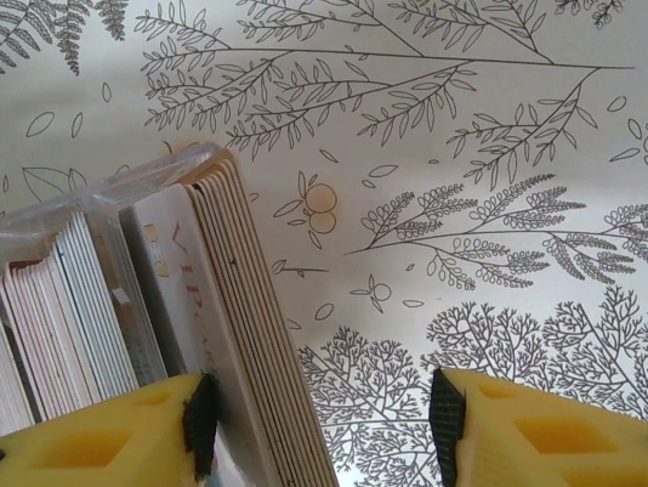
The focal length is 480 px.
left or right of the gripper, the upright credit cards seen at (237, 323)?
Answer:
Left.
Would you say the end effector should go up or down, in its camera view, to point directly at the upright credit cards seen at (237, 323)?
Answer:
Up.
